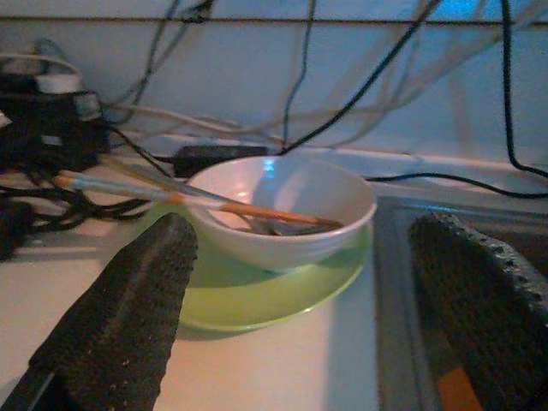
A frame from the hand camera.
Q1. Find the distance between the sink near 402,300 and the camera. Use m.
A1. 0.281 m

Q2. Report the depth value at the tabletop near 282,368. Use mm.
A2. 220 mm

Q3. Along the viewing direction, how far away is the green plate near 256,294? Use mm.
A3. 271 mm

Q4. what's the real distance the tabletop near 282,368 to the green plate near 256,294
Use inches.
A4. 2.5 in

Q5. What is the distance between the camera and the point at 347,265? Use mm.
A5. 305 mm

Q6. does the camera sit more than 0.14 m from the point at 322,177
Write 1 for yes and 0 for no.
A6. 1

